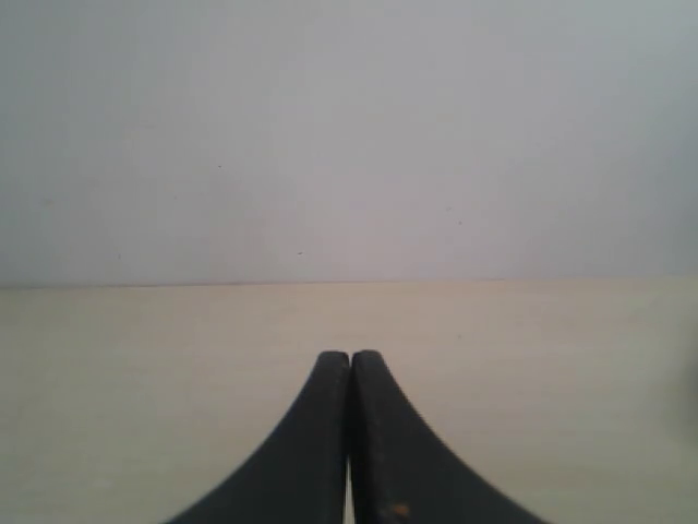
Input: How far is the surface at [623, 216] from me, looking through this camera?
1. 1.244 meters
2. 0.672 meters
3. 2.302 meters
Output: 2
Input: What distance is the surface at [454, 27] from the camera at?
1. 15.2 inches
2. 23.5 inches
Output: 2
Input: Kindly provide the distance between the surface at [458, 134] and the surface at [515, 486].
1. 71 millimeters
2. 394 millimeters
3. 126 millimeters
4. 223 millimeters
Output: 2
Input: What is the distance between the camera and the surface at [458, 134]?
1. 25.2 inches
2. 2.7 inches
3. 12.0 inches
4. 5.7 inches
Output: 1
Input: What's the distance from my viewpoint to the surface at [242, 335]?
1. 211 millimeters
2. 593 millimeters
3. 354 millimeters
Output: 2
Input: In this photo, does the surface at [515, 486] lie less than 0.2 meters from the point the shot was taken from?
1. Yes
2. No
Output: 2
